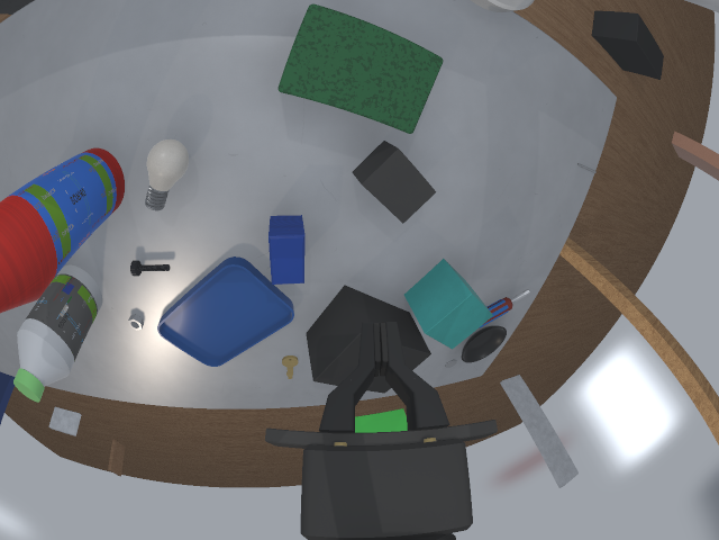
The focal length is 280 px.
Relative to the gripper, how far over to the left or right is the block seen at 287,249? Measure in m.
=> Close to 0.061 m left.
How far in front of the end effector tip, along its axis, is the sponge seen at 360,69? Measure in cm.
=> Around 11.0 cm to go.
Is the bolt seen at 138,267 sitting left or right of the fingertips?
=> The answer is left.
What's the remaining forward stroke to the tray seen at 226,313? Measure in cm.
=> Close to 7.4 cm.
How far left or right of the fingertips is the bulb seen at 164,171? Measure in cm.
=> Looks like 13.6 cm left.
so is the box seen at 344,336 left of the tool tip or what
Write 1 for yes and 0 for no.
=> 1
